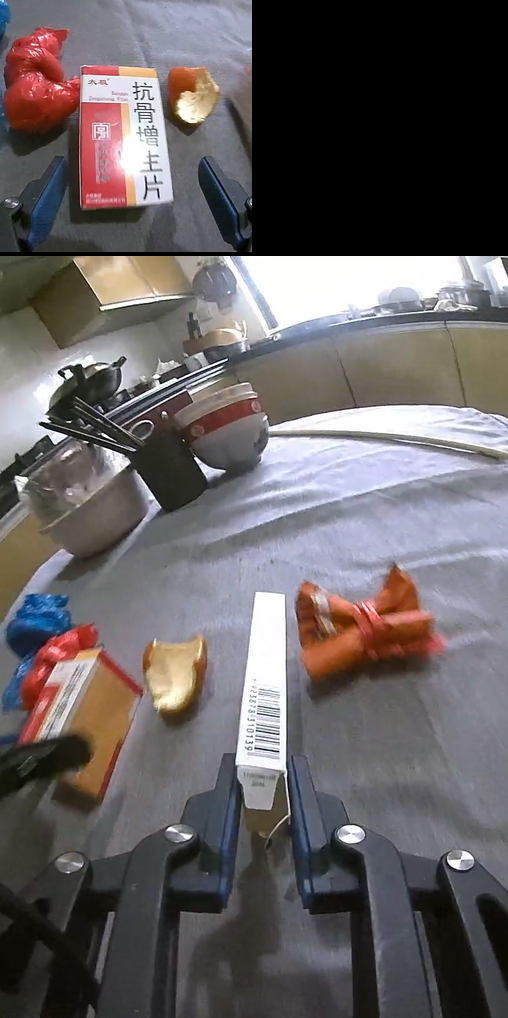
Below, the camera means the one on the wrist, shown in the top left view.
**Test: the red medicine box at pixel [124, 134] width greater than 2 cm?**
Yep

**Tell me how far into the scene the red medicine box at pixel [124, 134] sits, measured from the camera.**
About 4.4 in

